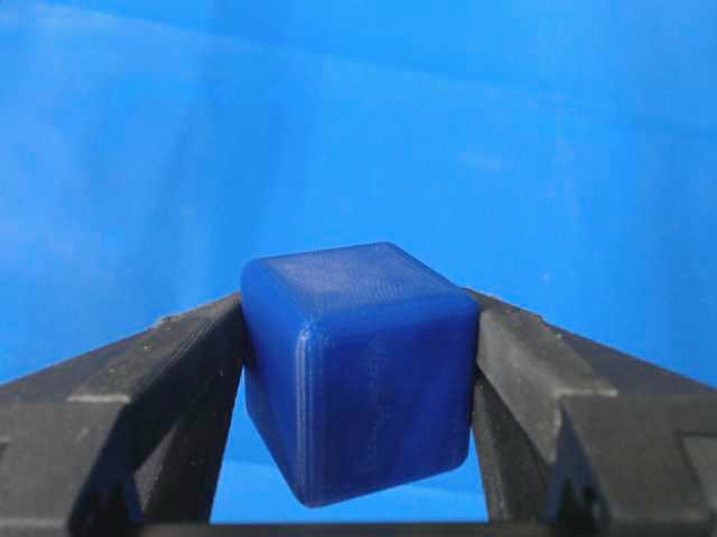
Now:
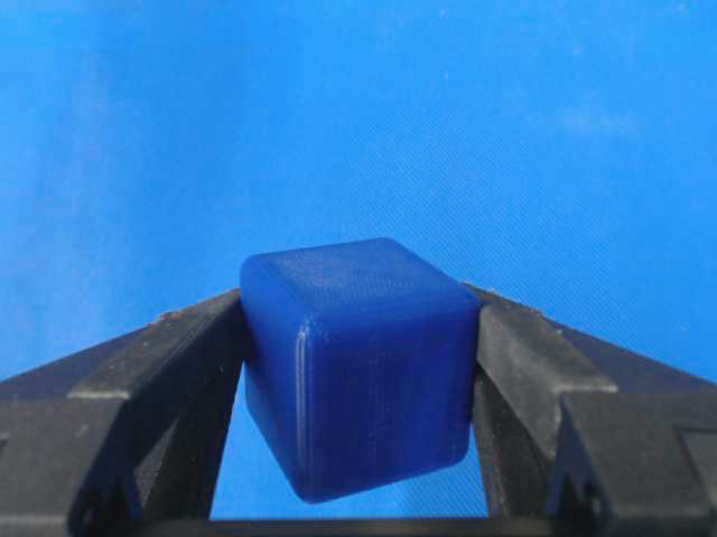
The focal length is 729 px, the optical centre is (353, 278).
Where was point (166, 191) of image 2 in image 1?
[239, 175]
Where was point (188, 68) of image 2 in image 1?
[253, 111]
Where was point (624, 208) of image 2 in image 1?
[486, 202]
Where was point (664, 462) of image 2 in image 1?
on the gripper
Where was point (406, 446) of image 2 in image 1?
moved
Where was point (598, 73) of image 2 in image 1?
[479, 131]
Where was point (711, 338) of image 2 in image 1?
[524, 269]
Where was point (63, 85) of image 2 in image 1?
[182, 114]
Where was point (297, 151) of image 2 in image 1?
[312, 160]
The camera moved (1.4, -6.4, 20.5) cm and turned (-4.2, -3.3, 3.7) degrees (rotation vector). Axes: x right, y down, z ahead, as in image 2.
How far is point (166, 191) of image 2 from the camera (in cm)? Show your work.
Same point in image 1: (239, 175)
Lens distortion: small
Without the rotation = (239, 175) rotated by (4.2, 3.3, -3.7) degrees = (272, 127)
Parallax in x = 272 - 166 = 106 px
Pixels from centre = 272 - 353 = -81 px
Depth = (focal length * move right - pixels from centre * move ahead) / parallax = (729 * 1.4 - (-81) * 20.5) / 106 = (1020.6 - (-1660.5)) / 106 = 2681.1 / 106 = 25.3 cm
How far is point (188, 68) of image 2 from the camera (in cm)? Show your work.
Same point in image 1: (253, 111)
Lens distortion: small
Without the rotation = (253, 111) rotated by (4.2, 3.3, -3.7) degrees = (282, 61)
Parallax in x = 282 - 188 = 94 px
Pixels from centre = 282 - 353 = -71 px
Depth = (focal length * move right - pixels from centre * move ahead) / parallax = (729 * 1.4 - (-71) * 20.5) / 94 = (1020.6 - (-1455.5)) / 94 = 2476.1 / 94 = 26.3 cm
